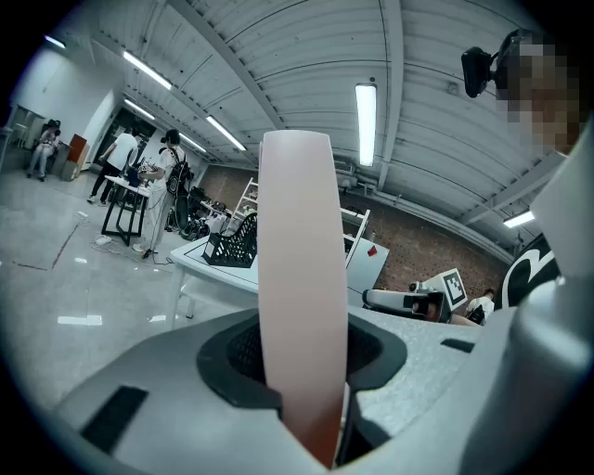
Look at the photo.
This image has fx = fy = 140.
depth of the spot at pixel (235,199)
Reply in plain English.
I'd estimate 15.4 feet.
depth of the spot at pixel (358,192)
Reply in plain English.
I'd estimate 9.9 feet.
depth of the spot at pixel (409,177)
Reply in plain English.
I'd estimate 7.0 feet.
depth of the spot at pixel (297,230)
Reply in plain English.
I'd estimate 0.3 feet.
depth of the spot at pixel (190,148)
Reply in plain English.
I'd estimate 14.8 feet.
